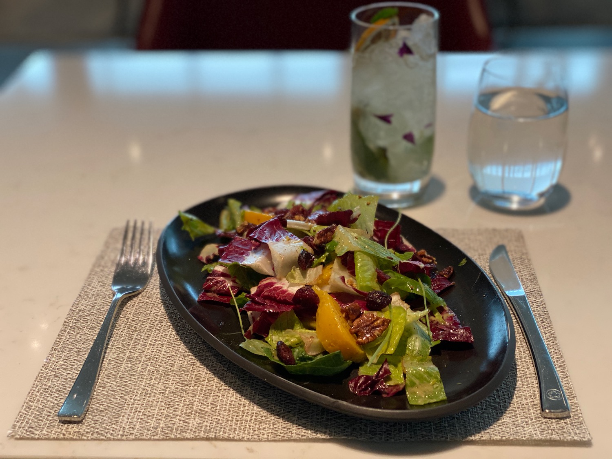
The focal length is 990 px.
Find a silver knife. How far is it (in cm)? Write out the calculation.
Position in the image: (532, 335)
Edges: (496, 247), (562, 417)
Apparent size = √((562 - 496)² + (417 - 247)²) = 182 px
Physical size ≈ 14.2 cm
Distance = focal length × physical size / apparent size = 990 × 14.2 / 182 = 77.2 cm
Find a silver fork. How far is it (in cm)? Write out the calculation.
Position in the image: (122, 288)
Edges: (68, 420), (149, 222)
Apparent size = √((149 - 68)² + (420 - 222)²) = 214 px
Physical size ≈ 18.4 cm
Distance = focal length × physical size / apparent size = 990 × 18.4 / 214 = 85.1 cm
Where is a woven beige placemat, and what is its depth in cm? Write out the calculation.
Position in the image: (244, 404)
Edges: (38, 374), (570, 382)
Apparent size = √((570 - 38)² + (382 - 374)²) = 532 px
Physical size ≈ 39.3 cm
Distance = focal length × physical size / apparent size = 990 × 39.3 / 532 = 73.1 cm
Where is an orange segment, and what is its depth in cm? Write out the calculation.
Position in the image: (335, 329)
Edges: (313, 287), (353, 361)
Apparent size = √((353 - 313)² + (361 - 287)²) = 84 px
Physical size ≈ 6.1 cm
Distance = focal length × physical size / apparent size = 990 × 6.1 / 84 = 71.9 cm
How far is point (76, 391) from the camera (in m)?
0.724
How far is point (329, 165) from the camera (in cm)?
112.5
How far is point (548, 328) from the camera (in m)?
0.801
